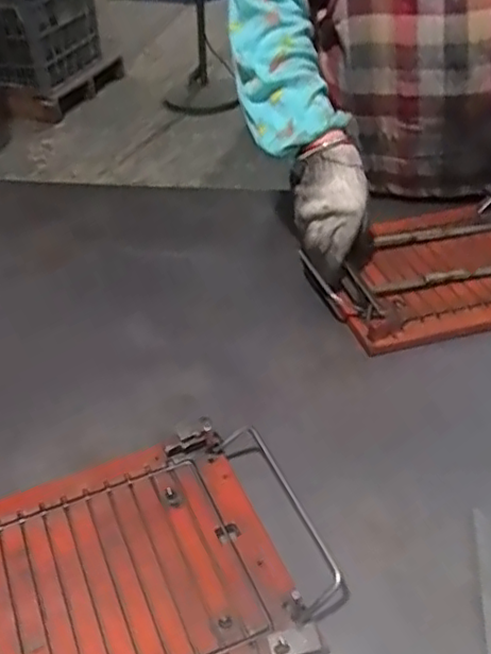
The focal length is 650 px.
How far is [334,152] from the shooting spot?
77.9cm

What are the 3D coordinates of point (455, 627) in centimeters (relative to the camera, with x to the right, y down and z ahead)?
(16.1, 23.0, 47.9)

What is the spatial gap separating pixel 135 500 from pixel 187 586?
10.1 centimetres

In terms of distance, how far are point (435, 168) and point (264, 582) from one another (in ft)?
2.182

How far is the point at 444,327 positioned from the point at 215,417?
0.294 meters

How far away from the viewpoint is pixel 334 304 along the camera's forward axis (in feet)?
2.565

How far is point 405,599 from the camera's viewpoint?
19.58 inches

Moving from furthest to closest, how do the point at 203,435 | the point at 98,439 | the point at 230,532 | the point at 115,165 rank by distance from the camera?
the point at 115,165 → the point at 98,439 → the point at 203,435 → the point at 230,532

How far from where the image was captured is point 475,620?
483 millimetres

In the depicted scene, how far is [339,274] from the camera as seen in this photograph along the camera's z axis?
78.3 centimetres

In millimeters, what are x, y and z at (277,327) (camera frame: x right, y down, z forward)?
(37, 3, 769)

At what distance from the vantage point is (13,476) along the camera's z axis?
0.643 m

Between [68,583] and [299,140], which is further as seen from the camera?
[299,140]

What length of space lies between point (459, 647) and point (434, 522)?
10.8 cm

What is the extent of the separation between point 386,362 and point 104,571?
0.460 metres

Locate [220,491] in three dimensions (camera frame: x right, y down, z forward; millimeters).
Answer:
(-22, 148, 574)

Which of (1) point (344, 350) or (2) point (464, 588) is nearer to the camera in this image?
(2) point (464, 588)

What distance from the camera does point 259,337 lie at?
76.4cm

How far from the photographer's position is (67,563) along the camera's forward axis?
52.4 cm

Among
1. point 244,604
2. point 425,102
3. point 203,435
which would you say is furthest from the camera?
point 425,102

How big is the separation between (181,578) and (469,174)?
0.718 meters

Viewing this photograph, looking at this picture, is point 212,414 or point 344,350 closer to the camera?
point 212,414

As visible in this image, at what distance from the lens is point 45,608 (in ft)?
1.614
